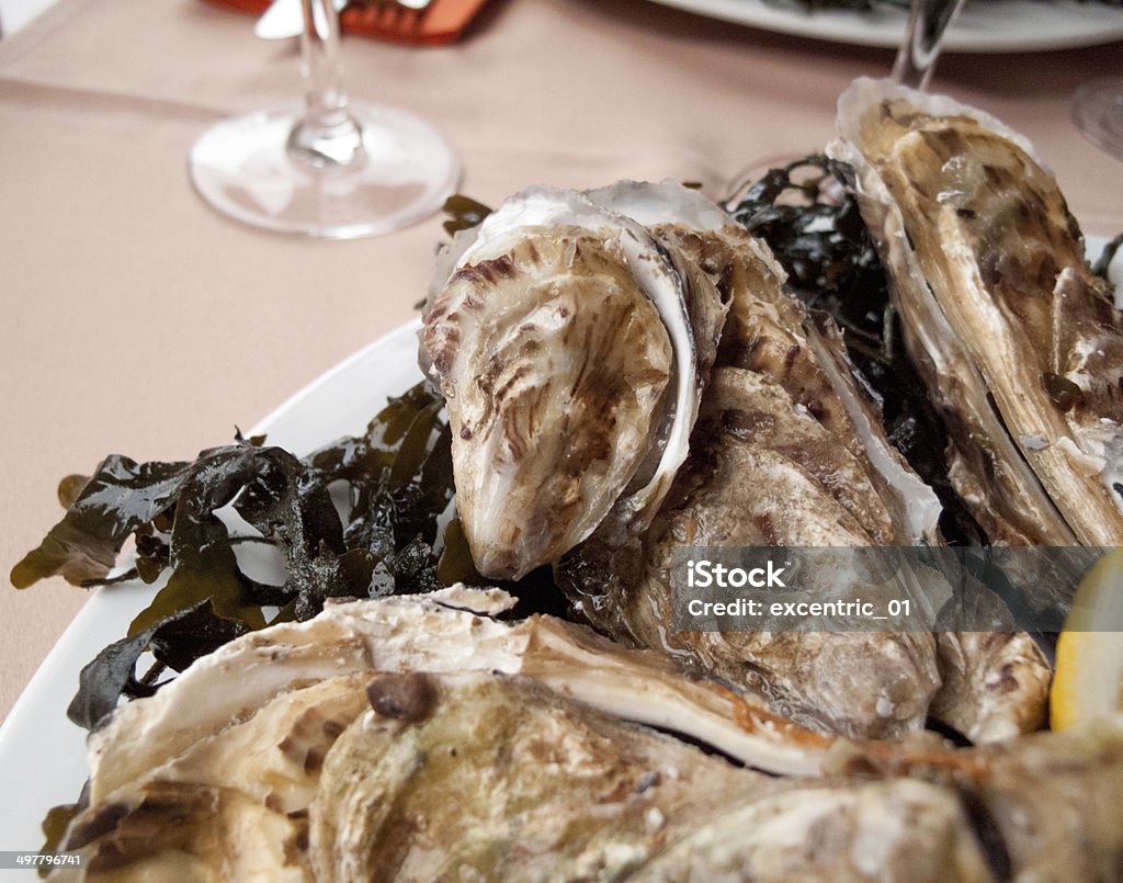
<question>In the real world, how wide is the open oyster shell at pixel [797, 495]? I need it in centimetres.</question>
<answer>5.5 centimetres wide.</answer>
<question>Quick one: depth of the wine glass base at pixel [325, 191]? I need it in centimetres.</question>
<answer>Maybe 42.7 centimetres.</answer>
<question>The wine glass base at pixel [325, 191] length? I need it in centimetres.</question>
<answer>It comes to about 7.8 centimetres.</answer>
